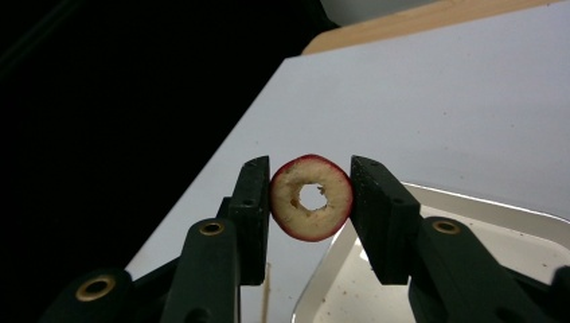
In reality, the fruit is 23 millimeters wide.
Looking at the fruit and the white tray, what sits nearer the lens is the fruit.
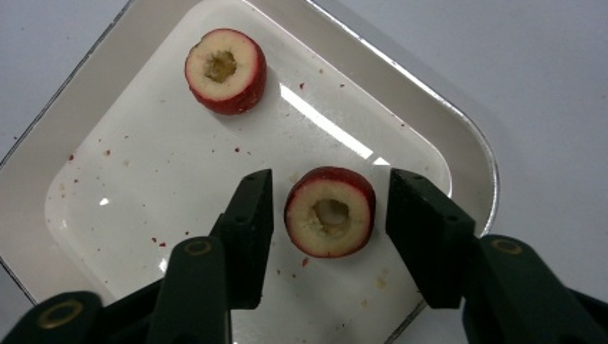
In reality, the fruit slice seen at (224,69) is 29 millimeters wide.
